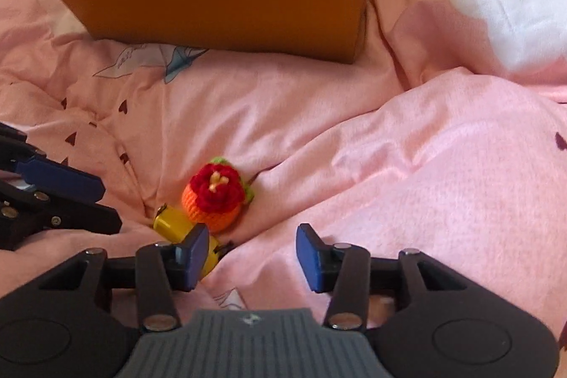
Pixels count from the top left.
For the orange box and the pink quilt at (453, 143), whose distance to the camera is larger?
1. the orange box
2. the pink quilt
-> 1
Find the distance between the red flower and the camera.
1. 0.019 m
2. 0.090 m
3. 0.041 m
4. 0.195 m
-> 4
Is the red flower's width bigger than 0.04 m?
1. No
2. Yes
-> 1
